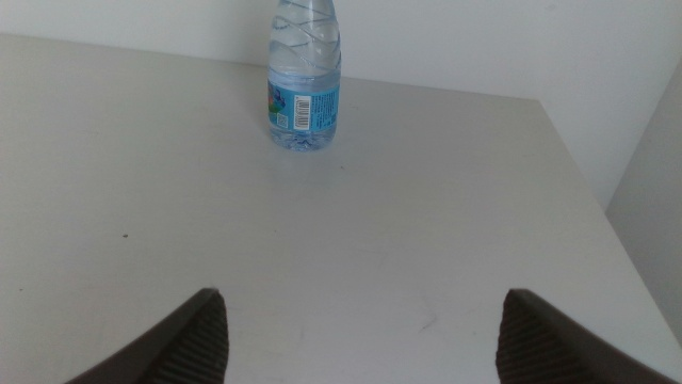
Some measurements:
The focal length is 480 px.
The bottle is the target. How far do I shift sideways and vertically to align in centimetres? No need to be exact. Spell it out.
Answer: Left: four centimetres and up: three centimetres
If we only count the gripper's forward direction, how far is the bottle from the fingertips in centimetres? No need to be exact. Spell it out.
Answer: Thirty-one centimetres
